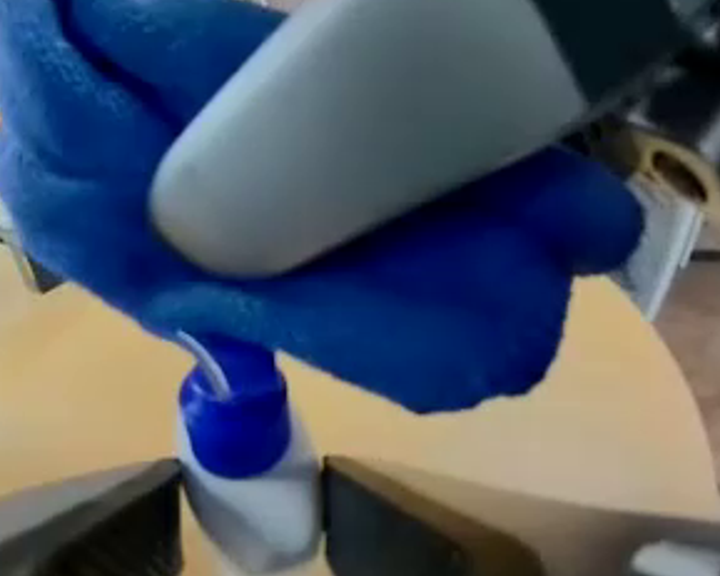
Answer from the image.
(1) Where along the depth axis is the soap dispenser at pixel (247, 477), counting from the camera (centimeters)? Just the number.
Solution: 8.0
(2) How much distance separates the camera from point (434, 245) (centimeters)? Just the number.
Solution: 7.5
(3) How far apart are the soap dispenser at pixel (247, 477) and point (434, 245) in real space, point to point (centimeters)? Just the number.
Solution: 6.6
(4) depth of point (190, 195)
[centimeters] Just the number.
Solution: 5.8
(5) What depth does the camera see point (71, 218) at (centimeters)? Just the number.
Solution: 5.5
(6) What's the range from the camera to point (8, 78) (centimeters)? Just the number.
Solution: 4.3
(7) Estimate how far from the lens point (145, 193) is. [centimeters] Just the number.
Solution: 6.1
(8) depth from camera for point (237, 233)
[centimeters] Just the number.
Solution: 6.2
